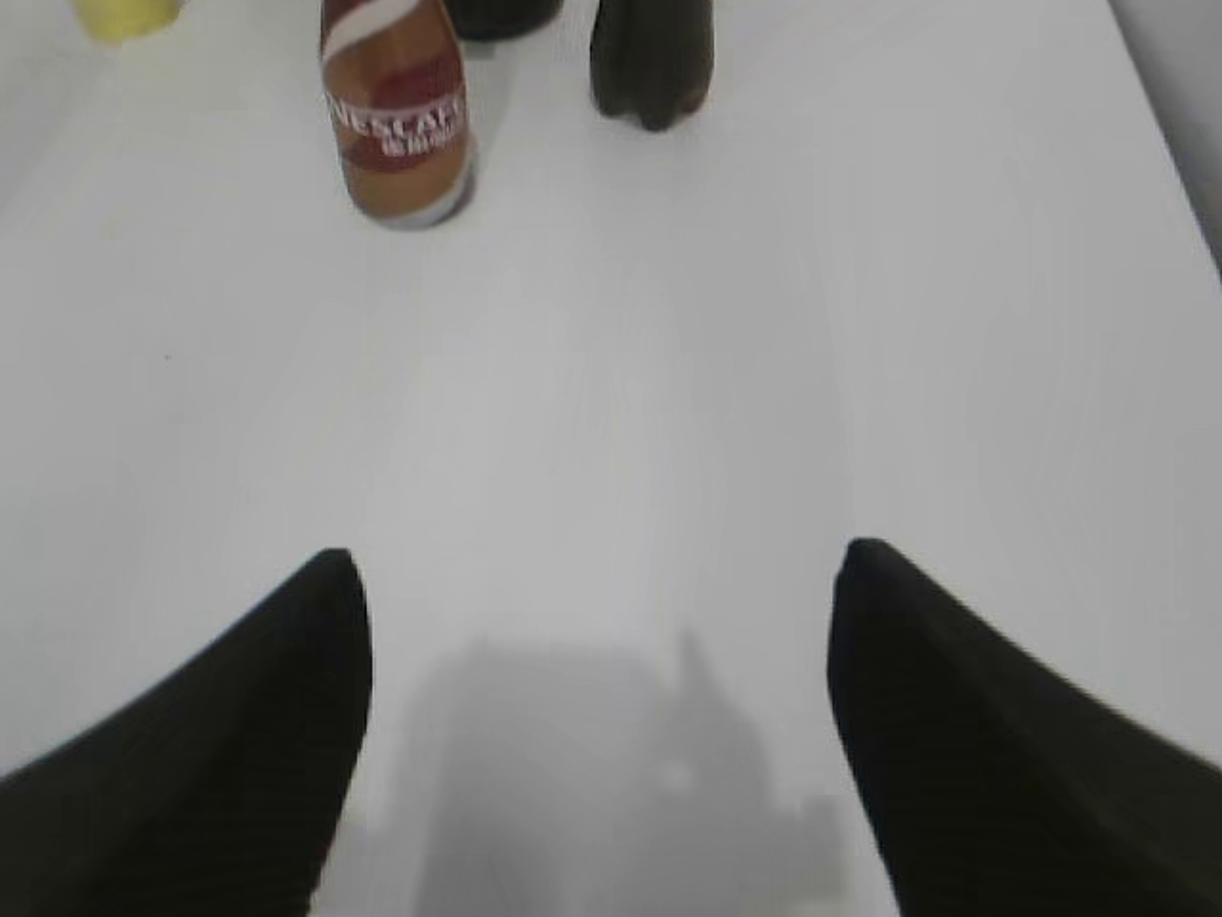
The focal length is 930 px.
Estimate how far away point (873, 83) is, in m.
0.42
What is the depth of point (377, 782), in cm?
25.7
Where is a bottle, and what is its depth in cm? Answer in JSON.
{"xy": [392, 62], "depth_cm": 31.1}
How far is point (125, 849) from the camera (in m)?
0.07
